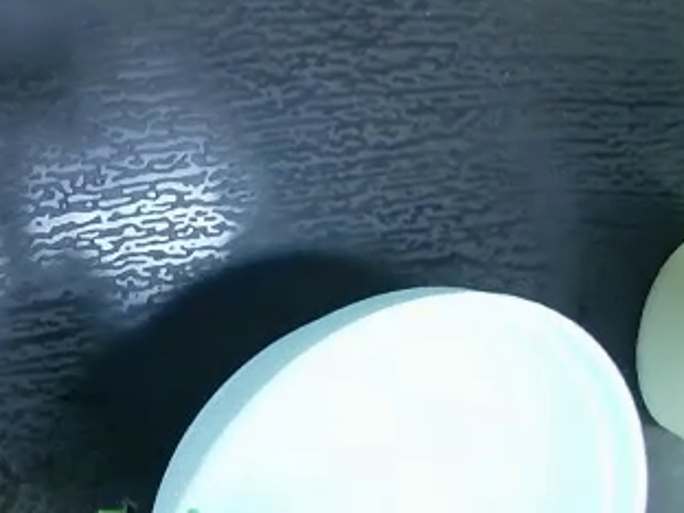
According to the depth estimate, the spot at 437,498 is 18.0 cm from the camera.
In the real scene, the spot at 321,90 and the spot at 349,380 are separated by 6.7 cm, point to point.
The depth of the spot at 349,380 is 16.8 cm.
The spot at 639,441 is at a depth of 18.1 cm.
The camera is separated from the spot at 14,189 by 15.7 cm.
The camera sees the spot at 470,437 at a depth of 18.0 cm.
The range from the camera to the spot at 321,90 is 18.4 cm.
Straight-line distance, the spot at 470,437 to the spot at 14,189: 11.6 cm.
